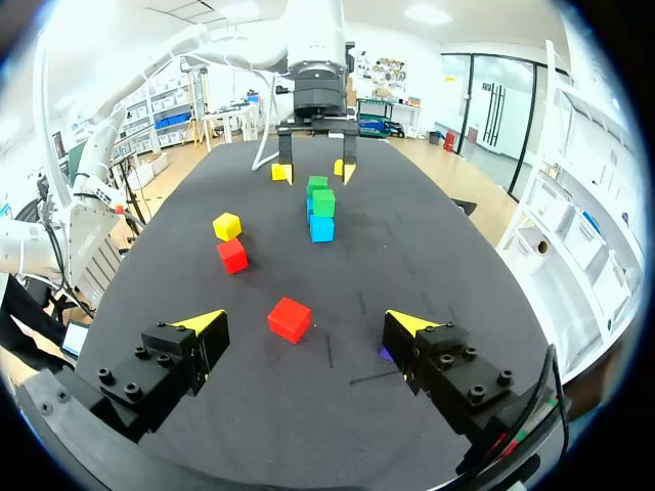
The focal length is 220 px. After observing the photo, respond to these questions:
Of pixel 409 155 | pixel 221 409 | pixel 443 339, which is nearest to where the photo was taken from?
pixel 443 339

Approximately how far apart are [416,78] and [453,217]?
516.3cm

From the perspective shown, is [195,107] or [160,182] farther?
[195,107]

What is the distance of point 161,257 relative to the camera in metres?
0.282

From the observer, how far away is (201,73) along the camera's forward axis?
2.926 m

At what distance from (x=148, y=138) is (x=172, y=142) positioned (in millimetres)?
615

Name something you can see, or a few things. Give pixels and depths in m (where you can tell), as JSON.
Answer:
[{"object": "red cube", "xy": [289, 319], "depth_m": 0.189}, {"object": "purple cube", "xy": [384, 353]}]

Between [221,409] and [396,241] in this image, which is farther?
[396,241]

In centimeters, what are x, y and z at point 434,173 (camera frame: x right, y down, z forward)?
(165.1, -88.5, 253.4)

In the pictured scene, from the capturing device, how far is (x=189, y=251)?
0.969ft

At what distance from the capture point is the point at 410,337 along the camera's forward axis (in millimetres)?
72

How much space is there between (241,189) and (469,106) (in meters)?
4.881

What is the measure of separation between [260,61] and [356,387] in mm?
470

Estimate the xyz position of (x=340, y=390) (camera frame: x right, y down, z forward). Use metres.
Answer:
(0.024, 0.140, 0.161)

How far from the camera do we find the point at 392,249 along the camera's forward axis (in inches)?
12.15

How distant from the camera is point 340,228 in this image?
1.128ft

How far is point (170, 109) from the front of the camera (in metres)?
3.280

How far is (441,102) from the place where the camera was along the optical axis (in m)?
3.751
